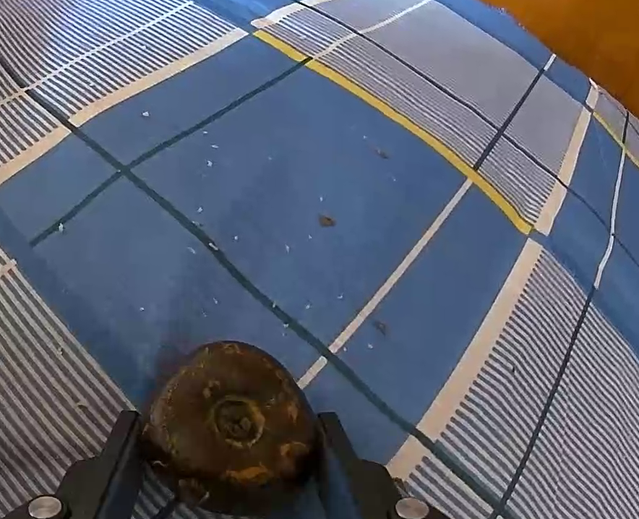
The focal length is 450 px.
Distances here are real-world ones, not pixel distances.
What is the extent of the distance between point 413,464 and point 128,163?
0.460 feet

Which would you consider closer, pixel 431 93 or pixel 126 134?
pixel 126 134

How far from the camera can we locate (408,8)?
26.2cm

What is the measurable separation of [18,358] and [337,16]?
0.235 m

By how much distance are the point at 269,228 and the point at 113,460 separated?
0.300ft

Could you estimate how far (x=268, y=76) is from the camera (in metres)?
0.191

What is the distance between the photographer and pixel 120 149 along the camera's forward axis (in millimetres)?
152

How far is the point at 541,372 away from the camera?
0.148 metres

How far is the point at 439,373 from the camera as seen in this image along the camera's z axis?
0.138m

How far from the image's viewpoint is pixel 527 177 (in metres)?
0.200

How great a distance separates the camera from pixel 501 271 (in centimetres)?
16.6

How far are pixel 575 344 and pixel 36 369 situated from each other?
0.644 feet

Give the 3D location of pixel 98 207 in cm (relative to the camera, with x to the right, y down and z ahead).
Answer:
(-7.4, -1.9, 13.8)

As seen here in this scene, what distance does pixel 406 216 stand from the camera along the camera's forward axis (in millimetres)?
167

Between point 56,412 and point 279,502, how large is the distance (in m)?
0.066

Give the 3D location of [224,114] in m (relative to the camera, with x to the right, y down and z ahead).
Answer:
(-0.037, -0.060, 0.173)

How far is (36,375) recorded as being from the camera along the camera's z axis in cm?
10.5

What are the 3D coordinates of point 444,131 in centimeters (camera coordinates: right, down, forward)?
(6.1, -6.0, 19.8)

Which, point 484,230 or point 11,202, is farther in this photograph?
point 484,230

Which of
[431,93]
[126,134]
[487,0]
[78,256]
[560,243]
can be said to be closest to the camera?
[78,256]

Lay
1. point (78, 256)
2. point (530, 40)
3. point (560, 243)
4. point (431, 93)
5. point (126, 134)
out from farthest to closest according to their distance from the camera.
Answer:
point (530, 40) > point (431, 93) > point (560, 243) > point (126, 134) > point (78, 256)

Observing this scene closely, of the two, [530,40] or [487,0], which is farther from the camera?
[487,0]

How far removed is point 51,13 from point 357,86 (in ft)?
0.563
